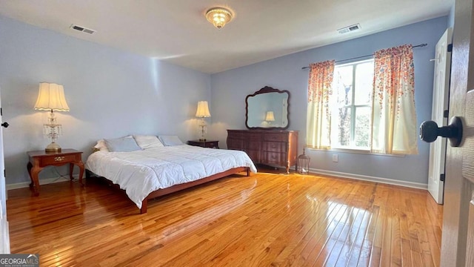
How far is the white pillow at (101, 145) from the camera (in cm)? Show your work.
Edges: (93, 147), (107, 147)
Real size: about 24.3 cm
Apparent size = 107 - 93 = 14 px
Focal length: about 200 px
Distance from the camera = focal length * real size / apparent size = 200 * 24.3 / 14 = 347.1 cm
